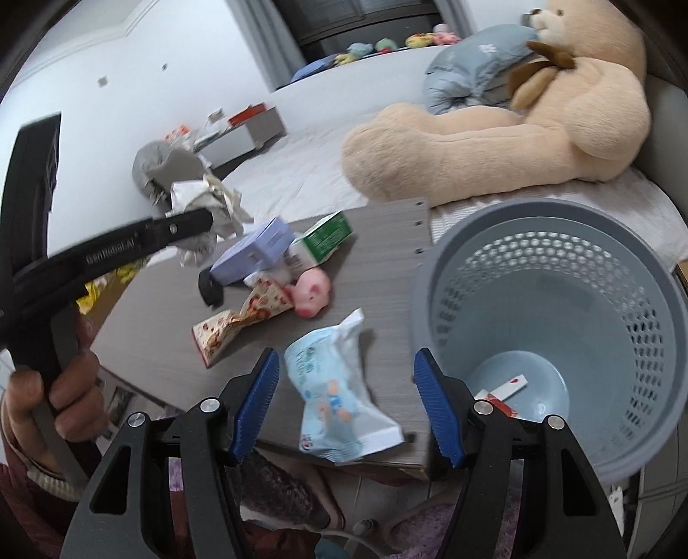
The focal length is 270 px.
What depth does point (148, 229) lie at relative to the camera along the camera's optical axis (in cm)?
9.6

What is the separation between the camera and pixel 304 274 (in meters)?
0.25

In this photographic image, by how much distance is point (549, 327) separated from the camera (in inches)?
11.39

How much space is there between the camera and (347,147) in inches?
16.13

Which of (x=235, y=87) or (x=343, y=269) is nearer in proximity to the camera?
(x=343, y=269)

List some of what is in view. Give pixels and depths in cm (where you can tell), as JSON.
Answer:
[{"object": "round grey-blue perforated basket", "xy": [645, 301]}, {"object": "pink pig toy", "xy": [311, 293], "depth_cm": 23.5}, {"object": "lavender box", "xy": [254, 254], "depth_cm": 24.6}, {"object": "pale blue snack wrapper", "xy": [336, 387], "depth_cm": 15.9}]

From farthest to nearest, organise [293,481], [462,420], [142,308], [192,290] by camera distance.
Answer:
1. [293,481]
2. [142,308]
3. [192,290]
4. [462,420]

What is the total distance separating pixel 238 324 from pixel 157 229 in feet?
0.50

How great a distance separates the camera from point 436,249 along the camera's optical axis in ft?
0.70

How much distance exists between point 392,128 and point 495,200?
241 millimetres

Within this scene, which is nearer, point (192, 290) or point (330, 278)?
point (330, 278)

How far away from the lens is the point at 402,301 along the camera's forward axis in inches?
8.87

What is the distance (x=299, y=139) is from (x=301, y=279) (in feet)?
4.84

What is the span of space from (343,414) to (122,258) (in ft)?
0.47

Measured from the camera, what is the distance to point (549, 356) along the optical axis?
31.3cm

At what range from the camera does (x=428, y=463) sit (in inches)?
5.32

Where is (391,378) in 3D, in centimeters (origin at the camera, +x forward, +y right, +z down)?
(18.2, 3.3, 6.1)

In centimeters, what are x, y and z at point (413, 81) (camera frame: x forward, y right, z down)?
(119.9, 42.0, -131.3)
